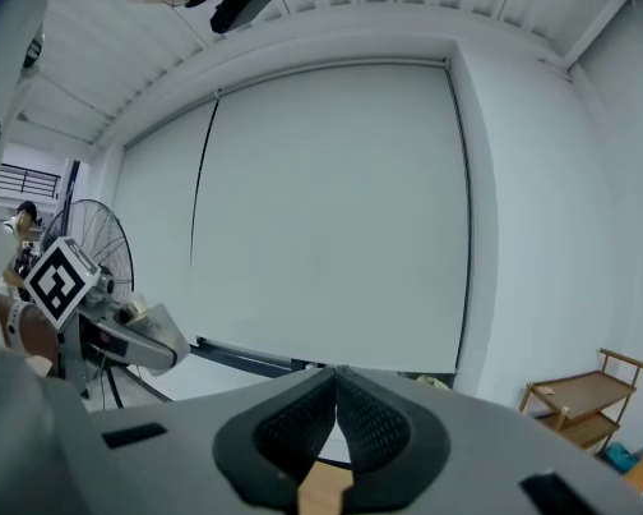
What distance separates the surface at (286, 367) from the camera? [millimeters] Around 1225 millimeters
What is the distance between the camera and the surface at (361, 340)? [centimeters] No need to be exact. Around 94 centimeters
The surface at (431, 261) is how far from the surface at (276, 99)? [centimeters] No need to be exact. Around 148 centimeters
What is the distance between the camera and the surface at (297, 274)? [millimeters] Around 1040 millimeters
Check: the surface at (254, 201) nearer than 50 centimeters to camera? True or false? False
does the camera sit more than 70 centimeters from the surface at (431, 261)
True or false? True
